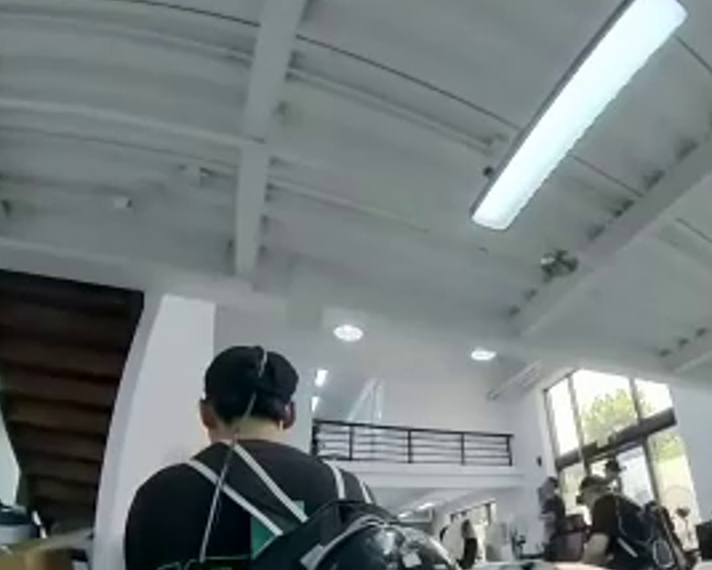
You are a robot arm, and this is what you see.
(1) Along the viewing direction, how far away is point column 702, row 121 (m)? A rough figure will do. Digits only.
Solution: 1.41
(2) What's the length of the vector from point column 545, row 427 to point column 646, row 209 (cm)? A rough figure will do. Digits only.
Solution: 465
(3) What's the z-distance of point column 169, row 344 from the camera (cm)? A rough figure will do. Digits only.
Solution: 283
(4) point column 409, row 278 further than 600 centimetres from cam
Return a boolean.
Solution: false
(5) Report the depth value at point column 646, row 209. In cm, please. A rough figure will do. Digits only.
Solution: 176
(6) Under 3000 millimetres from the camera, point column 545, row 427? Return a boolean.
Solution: false
